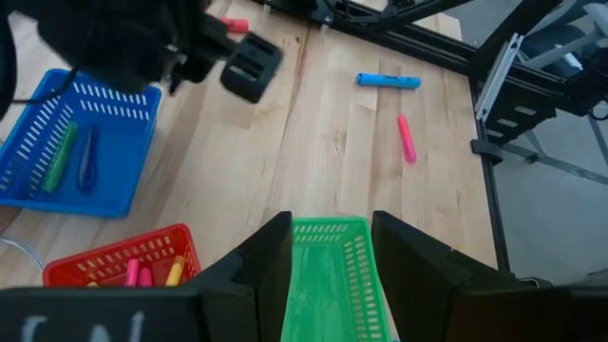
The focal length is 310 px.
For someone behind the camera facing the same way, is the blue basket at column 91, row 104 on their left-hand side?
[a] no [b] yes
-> b
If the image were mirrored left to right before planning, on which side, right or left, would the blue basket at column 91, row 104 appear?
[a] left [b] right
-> b
